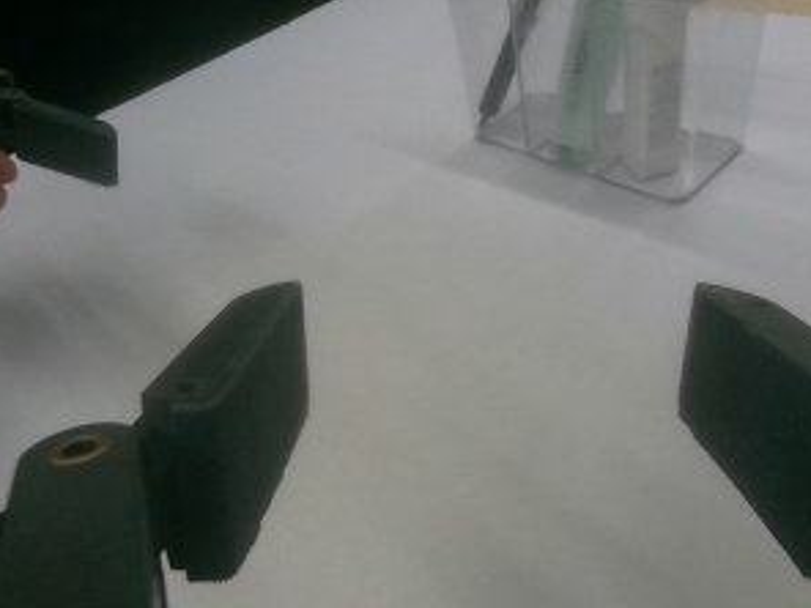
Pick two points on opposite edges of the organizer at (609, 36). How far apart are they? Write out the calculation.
Actual span ≈ 13.0 cm
Opposite edges: (467, 76), (752, 76)
Span in the image = 752 - 467 = 285 px
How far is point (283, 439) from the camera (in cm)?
8.2
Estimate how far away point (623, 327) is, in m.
0.214
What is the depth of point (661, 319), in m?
0.213
